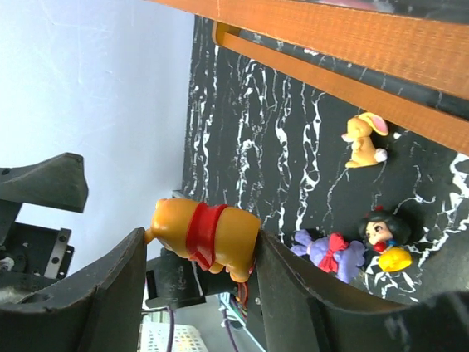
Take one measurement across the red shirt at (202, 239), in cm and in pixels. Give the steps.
Physical size ~ 2.4 cm
Edge pixels: (197, 262), (210, 205)
Apparent size = sqrt((210 - 197)**2 + (262 - 205)**2) = 58 px
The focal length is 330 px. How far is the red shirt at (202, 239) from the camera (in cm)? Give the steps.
Distance from the camera = focal length * physical size / apparent size = 330 * 2.4 / 58 = 13.7 cm
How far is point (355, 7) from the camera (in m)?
0.13
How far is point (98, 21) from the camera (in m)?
0.61
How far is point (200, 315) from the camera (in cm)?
66.8
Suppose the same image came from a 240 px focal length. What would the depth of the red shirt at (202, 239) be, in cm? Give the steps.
Distance from the camera = focal length * physical size / apparent size = 240 * 2.4 / 58 = 9.9 cm
